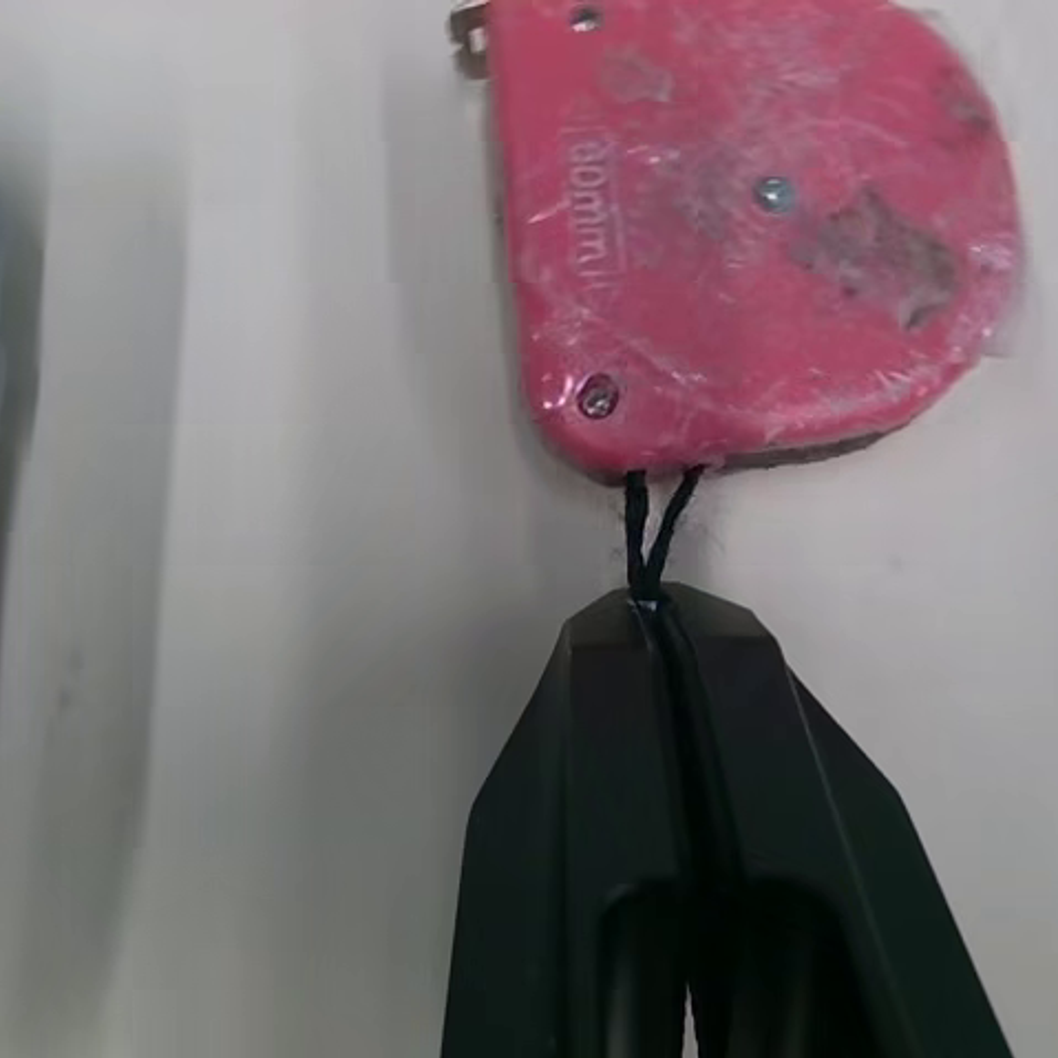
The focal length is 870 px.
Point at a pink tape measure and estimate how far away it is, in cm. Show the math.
Location: (745, 219)
Edge pixels: (506, 243), (1014, 198)
Size in the image = √((1014 − 506)² + (243 − 198)²) = 510 px
Real size ≈ 5.9 cm
Depth = focal length × real size ÷ size in the image = 870 × 5.9 ÷ 510 = 10.1 cm
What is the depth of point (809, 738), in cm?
6.7
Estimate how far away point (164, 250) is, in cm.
11.2
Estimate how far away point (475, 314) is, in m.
0.110
